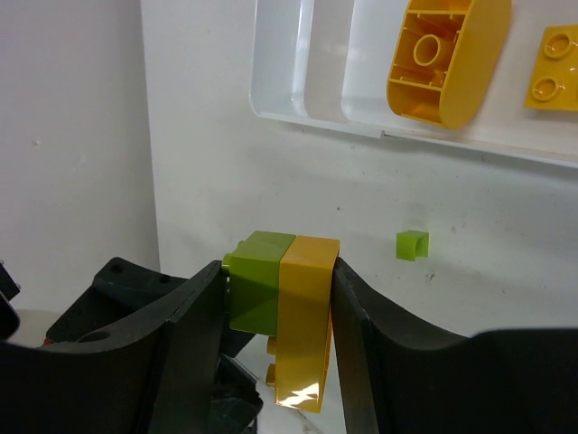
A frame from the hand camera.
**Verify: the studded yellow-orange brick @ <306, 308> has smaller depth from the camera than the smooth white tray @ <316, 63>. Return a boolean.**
true

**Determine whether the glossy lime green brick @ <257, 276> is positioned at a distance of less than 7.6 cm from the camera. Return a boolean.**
false

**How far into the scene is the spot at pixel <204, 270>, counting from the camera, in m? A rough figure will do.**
Around 0.13 m.

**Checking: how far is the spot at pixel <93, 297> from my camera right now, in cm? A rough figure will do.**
The depth is 21 cm.

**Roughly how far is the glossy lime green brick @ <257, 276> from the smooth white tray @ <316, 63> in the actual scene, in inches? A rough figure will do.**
6 in or so.

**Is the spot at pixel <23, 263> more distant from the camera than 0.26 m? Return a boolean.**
true

